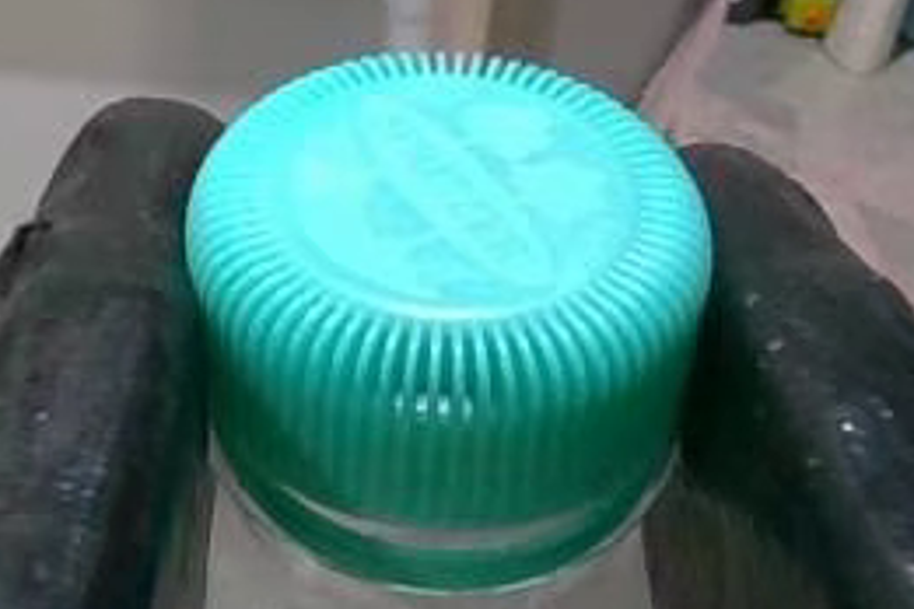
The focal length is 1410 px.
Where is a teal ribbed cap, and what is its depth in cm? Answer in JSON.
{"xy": [449, 253], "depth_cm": 7.6}
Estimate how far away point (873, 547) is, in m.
0.06
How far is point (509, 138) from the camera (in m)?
0.09
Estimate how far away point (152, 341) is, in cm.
7.1
